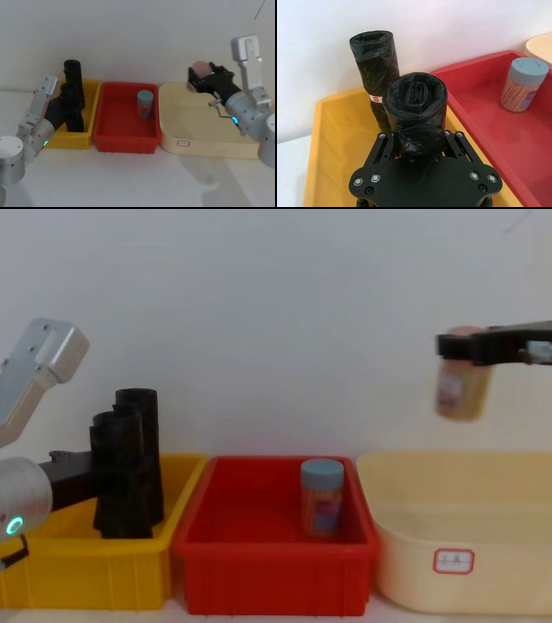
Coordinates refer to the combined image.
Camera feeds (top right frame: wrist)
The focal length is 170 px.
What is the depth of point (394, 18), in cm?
22.7
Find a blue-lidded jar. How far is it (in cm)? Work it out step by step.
Location: (522, 83)
Edges: (512, 111), (533, 58)
Size in pixels = sqrt((533 - 512)**2 + (111 - 58)**2) = 57 px
Real size ~ 9.2 cm
Depth = focal length * real size / size in pixels = 170 * 9.2 / 57 = 27.4 cm
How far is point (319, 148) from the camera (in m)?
0.202
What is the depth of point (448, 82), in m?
0.314
